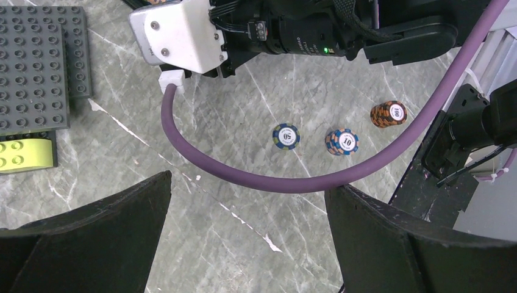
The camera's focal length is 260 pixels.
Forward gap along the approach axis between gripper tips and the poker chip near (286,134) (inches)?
About 7.1 inches along the axis.
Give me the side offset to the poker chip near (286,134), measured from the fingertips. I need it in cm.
Best guess: 4.6 centimeters to the right.
